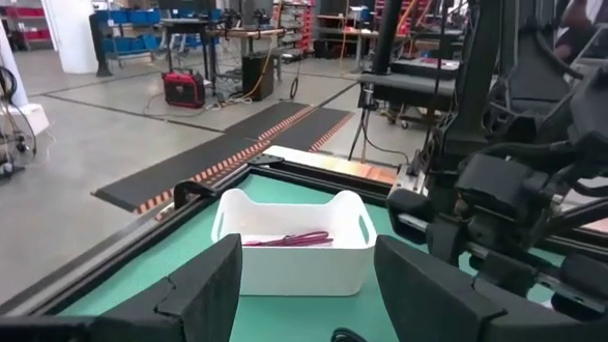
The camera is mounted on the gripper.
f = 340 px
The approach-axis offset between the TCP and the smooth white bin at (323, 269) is 238mm.
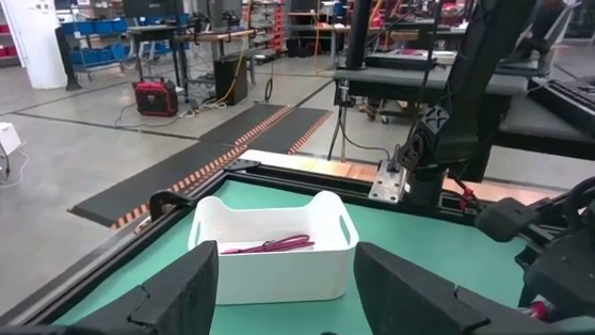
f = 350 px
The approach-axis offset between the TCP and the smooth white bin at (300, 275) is 241mm.
